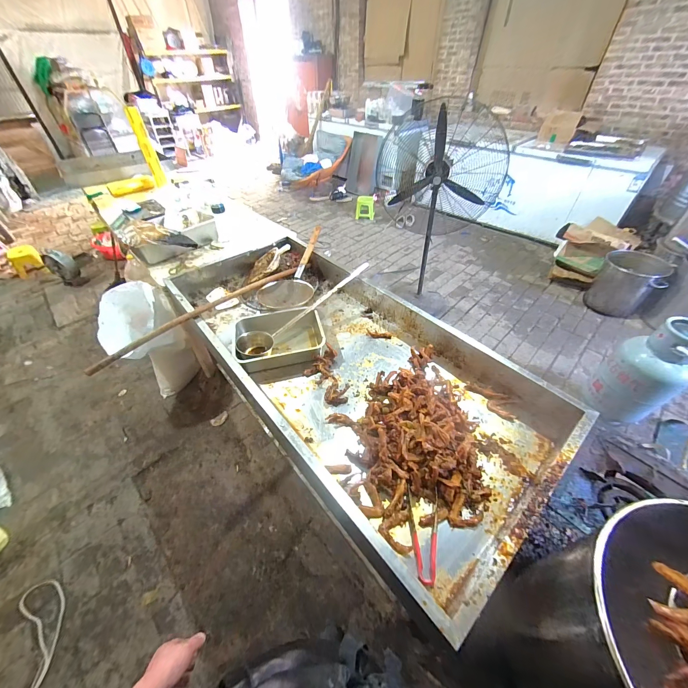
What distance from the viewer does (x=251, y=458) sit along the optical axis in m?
1.678

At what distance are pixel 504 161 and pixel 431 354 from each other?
136.6 cm

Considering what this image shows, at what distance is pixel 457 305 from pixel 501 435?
1.814m

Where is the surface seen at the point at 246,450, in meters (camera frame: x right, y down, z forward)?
(-0.569, 0.620, 1.708)

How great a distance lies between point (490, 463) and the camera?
0.978 meters

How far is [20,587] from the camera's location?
50.71 inches

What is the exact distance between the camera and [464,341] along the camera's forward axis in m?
1.222

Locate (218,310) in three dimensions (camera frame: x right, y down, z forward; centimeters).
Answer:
(-68.1, -18.3, 158.8)

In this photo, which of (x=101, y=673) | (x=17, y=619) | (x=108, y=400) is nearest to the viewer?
(x=101, y=673)

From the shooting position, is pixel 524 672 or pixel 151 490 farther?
pixel 151 490

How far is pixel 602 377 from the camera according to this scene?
169.2cm

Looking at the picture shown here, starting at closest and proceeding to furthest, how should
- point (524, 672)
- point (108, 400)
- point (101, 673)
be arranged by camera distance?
point (524, 672), point (101, 673), point (108, 400)

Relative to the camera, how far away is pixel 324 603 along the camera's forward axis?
1.215 metres

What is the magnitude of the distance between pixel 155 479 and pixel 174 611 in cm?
65.2

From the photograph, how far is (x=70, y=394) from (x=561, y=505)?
2993 mm

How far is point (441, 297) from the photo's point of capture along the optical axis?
2.690 metres

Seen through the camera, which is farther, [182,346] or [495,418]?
[182,346]

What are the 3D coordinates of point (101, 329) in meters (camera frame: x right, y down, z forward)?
(-1.303, -0.076, 1.572)

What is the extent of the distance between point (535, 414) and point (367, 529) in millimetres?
739

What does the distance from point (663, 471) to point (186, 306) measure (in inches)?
85.73

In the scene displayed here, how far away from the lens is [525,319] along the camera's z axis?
8.258 feet

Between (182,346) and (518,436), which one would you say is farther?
(182,346)

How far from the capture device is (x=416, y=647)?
111.0 centimetres
